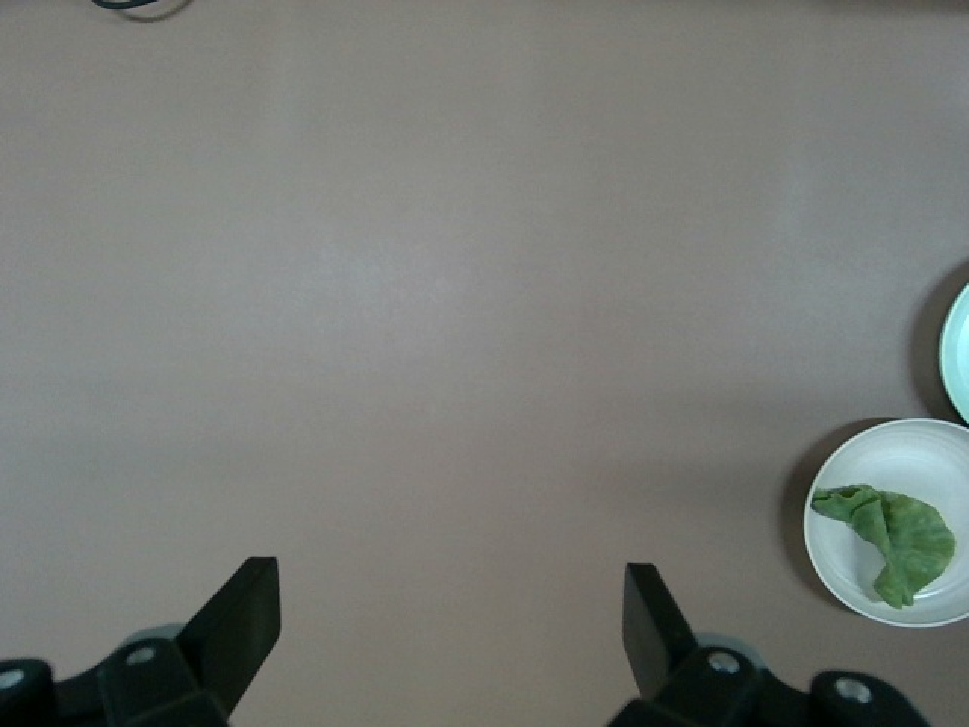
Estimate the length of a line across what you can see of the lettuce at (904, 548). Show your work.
True size ~ 10.9 cm
Endpoints: (856, 485), (930, 582)
Size in pixels = sqrt((930 - 856)**2 + (582 - 485)**2) = 122 px
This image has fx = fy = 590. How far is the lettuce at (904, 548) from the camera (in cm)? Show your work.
Depth = focal length * true size / size in pixels = 590 * 10.9 / 122 = 52.7 cm
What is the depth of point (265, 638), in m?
0.14
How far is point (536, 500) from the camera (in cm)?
60.2
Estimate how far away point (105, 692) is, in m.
0.10
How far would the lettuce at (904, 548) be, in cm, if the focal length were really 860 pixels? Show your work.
Depth = focal length * true size / size in pixels = 860 * 10.9 / 122 = 76.8 cm
